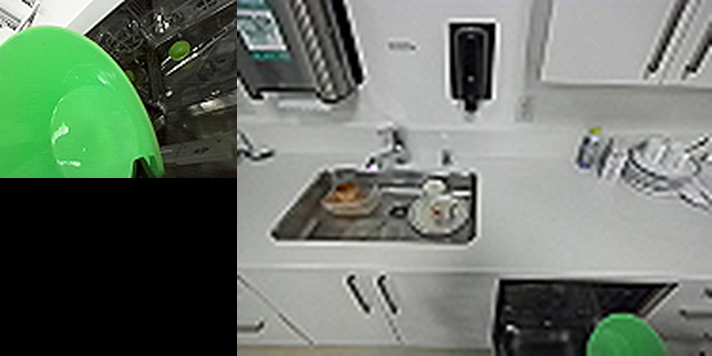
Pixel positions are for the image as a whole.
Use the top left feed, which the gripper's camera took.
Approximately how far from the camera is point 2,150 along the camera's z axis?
17.7 centimetres

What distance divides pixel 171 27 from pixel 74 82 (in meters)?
0.62

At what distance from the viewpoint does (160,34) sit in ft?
2.27

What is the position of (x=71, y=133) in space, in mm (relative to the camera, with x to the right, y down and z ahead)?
(-49, 46, 178)

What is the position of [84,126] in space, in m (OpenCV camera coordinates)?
(-0.034, 0.037, 0.170)

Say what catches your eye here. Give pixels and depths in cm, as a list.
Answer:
- glossy green bowl [59, 107]: 18.7 cm
- small pale yellow-green bowl [181, 50]: 68.2 cm

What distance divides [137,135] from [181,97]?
1.732 feet

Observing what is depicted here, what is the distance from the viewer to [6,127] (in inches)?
7.02

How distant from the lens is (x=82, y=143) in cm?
17.2

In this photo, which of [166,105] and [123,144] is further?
[166,105]

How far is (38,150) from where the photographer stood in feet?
0.64

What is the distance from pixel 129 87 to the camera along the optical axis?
9.6cm

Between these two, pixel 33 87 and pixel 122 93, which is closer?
pixel 122 93

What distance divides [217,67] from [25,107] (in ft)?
1.98

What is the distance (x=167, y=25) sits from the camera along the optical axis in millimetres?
673

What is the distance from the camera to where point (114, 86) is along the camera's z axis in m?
0.13

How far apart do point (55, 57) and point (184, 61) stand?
0.62 m

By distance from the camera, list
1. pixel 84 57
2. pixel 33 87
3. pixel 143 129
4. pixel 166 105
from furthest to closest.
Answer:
pixel 166 105
pixel 33 87
pixel 84 57
pixel 143 129
